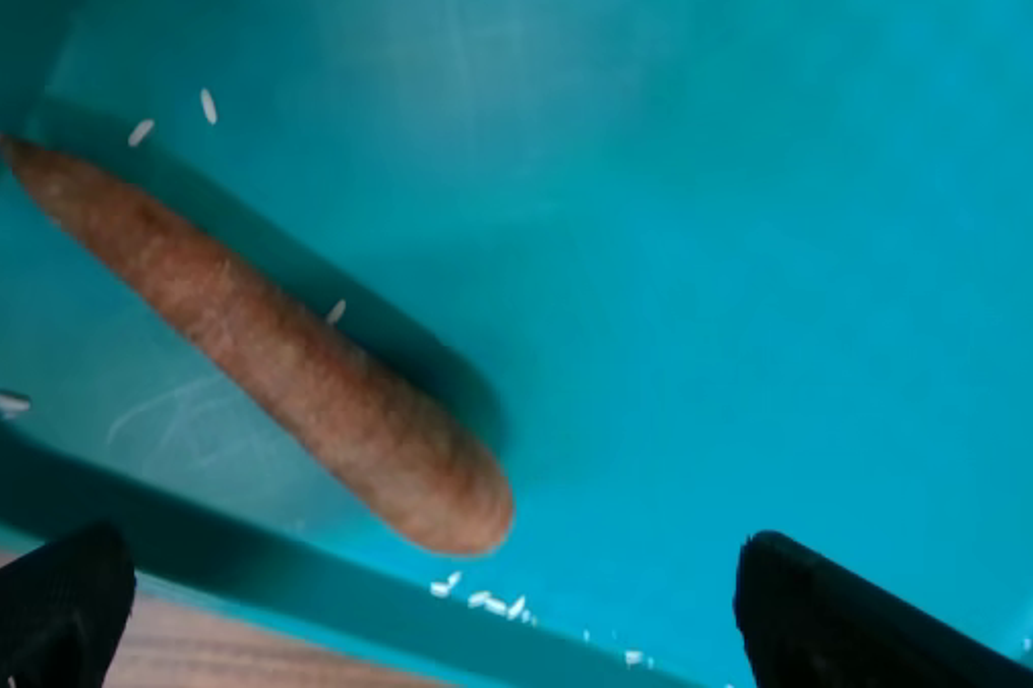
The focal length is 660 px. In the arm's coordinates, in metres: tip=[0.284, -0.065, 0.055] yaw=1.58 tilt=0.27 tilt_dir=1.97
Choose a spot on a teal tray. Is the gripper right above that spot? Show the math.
Teal tray: pixel (672, 188)
Where the gripper would land: (380, 422)
Offset right in the picture ≈ 0.073 m
Offset up in the picture ≈ 0.041 m
Picture right, in the arm's axes = (cos(yaw), sin(yaw)) = (cos(1.58), sin(1.58)) = (-0.009, 1.000)
Picture up, in the arm's axes = (-sin(yaw), cos(yaw)) = (-1.000, -0.009)
Move = offset right × picture right + offset up × picture up = 0.073 × (-0.009, 1.000) + 0.041 × (-1.000, -0.009) = (-0.042, 0.073) m
Target = tip + move = (0.284, -0.065) + (-0.042, 0.073) = (0.242, 0.008) m
Length of the move = √((-0.042)² + 0.073²) = 0.084 m
Lined up (within 0.02 m)? 0.084 ≥ 0.02, so no
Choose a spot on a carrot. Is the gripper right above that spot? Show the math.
Carrot: pixel (369, 424)
Where the gripper would land: (380, 422)
Offset right in the picture ≈ -0.002 m
Offset up in the picture ≈ 0.000 m
Picture right, in the arm's axes = (cos(yaw), sin(yaw)) = (cos(1.58), sin(1.58)) = (-0.009, 1.000)
Picture up, in the arm's axes = (-sin(yaw), cos(yaw)) = (-1.000, -0.009)
Move = offset right × picture right + offset up × picture up = -0.002 × (-0.009, 1.000) + 0.000 × (-1.000, -0.009) = (0.000, -0.002) m
Target = tip + move = (0.284, -0.065) + (0.000, -0.002) = (0.284, -0.067) m
Length of the move = √(0.000² + (-0.002)²) = 0.002 m
Lined up (within 0.02 m)? 0.002 < 0.02, so yes
